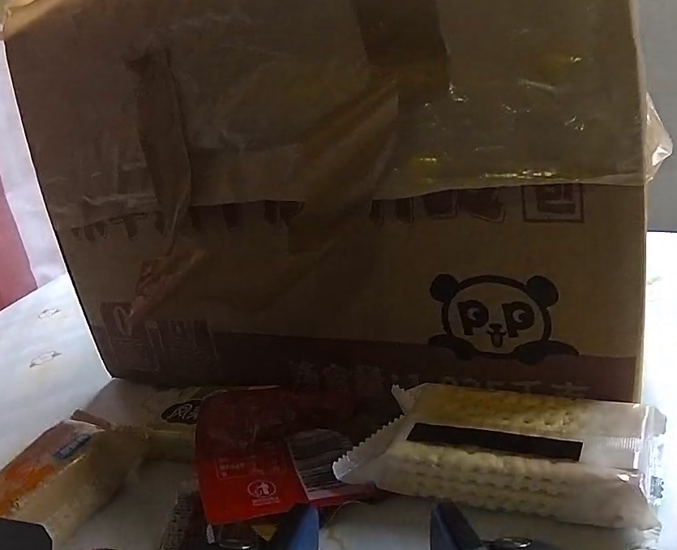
1. Quick one: depth of the spot at pixel x=323, y=414?
Options: 47.8 centimeters | 24.4 centimeters
24.4 centimeters
2. Quick one: depth of the spot at pixel x=444, y=344?
Options: 10.8 centimeters | 22.7 centimeters
22.7 centimeters
3. Quick one: depth of the spot at pixel x=308, y=401?
Options: 52.7 centimeters | 111.5 centimeters | 236.1 centimeters | 24.9 centimeters
24.9 centimeters
4. Quick one: depth of the spot at pixel x=309, y=362?
Options: 26.3 centimeters | 13.2 centimeters | 6.6 centimeters
26.3 centimeters
5. Quick one: depth of the spot at pixel x=526, y=173?
Options: 9.8 centimeters | 18.4 centimeters | 34.6 centimeters
18.4 centimeters
6. Quick one: depth of the spot at pixel x=260, y=14?
Options: 5.4 centimeters | 20.1 centimeters | 13.0 centimeters | 8.4 centimeters
20.1 centimeters
7. What distance separates the spot at pixel x=465, y=356 from the camera?
Options: 48.8 centimeters | 71.9 centimeters | 22.5 centimeters | 33.1 centimeters
22.5 centimeters
8. Using depth, how far is the spot at pixel x=260, y=14 from the spot at pixel x=323, y=414?
Options: 24.6 centimeters | 15.8 centimeters
15.8 centimeters
